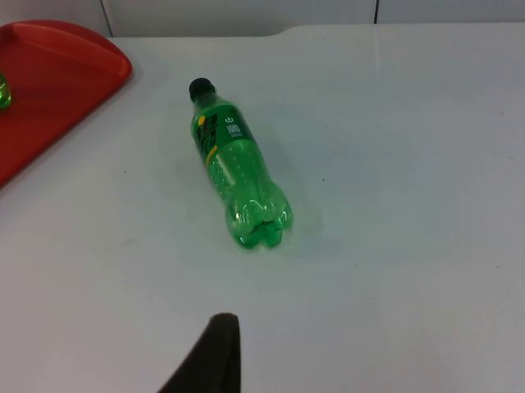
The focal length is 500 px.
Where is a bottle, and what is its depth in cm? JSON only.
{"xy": [257, 206], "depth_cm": 45.0}
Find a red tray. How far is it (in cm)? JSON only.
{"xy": [61, 69], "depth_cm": 68.0}
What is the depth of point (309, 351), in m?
0.40
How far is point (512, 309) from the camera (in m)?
0.42
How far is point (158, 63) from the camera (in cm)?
68.6
